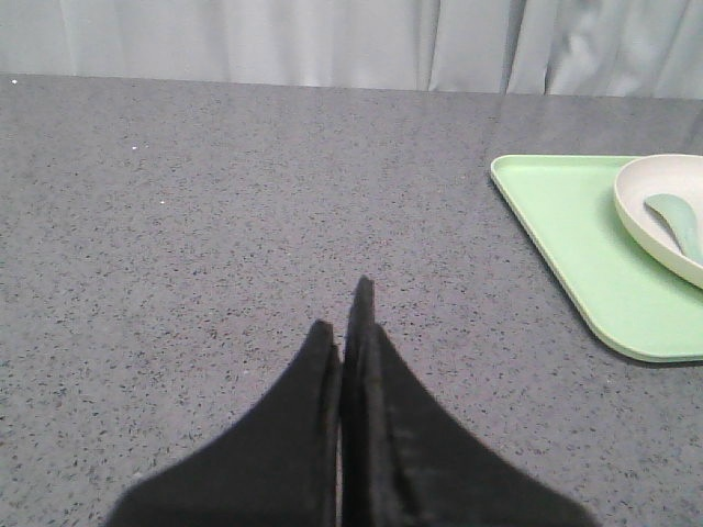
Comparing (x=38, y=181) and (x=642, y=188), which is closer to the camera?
(x=38, y=181)

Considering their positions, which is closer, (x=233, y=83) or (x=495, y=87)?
(x=233, y=83)

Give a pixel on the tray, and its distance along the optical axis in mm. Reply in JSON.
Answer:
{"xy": [582, 253], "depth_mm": 441}

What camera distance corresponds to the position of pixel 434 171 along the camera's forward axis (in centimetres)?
54.1

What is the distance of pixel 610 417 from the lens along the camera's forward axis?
31.7cm

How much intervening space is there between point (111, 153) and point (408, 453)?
516 mm

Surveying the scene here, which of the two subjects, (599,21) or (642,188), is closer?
(642,188)

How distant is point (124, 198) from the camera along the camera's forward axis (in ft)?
1.50

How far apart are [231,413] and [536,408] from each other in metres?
0.17

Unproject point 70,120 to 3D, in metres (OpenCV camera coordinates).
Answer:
(-0.291, -0.123, 0.562)

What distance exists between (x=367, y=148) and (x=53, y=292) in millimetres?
327

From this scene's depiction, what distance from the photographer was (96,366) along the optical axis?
1.033 feet

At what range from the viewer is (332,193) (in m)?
0.49

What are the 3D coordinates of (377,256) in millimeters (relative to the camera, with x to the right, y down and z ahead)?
(20, 14, 421)

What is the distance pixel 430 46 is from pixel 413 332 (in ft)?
1.51

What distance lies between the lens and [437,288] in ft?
1.30

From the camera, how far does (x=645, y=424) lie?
0.32 meters

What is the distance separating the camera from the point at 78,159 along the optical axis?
50.0 centimetres
